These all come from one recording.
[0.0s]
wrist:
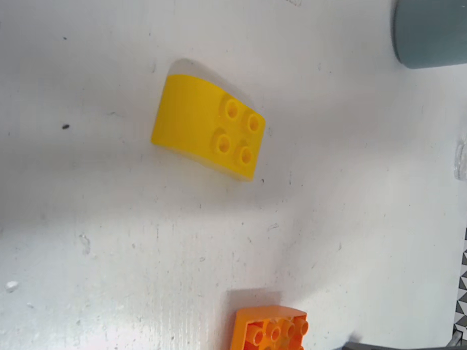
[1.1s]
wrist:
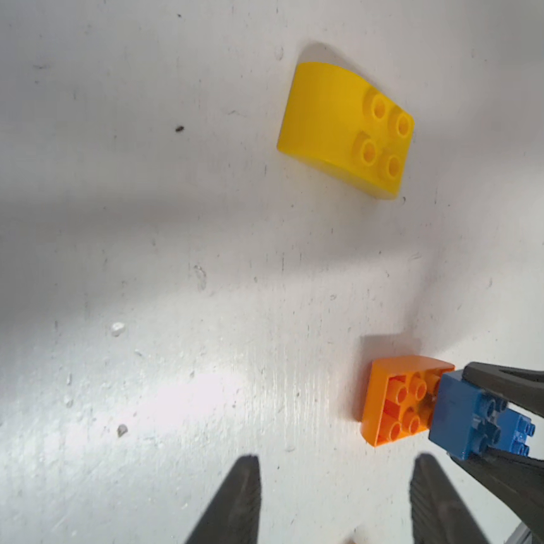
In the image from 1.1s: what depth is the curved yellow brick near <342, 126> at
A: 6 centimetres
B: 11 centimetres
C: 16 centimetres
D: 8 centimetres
C
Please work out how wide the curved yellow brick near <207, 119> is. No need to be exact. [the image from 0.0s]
3 centimetres
